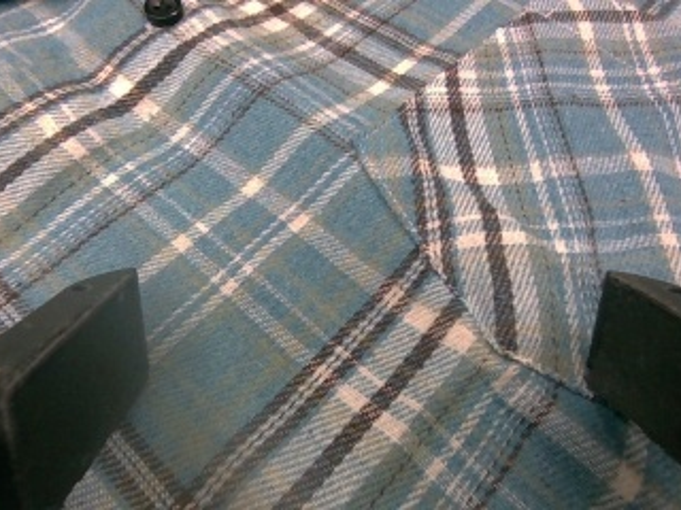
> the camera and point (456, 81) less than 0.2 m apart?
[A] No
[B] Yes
[B]
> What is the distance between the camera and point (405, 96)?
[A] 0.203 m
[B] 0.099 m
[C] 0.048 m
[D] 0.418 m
[B]
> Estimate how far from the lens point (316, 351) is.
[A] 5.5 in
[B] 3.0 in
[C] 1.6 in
[B]
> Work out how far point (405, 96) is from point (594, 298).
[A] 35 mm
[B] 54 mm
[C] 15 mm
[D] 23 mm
[B]
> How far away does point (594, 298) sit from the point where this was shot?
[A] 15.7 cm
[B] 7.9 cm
[B]
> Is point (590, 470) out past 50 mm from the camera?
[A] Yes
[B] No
[A]
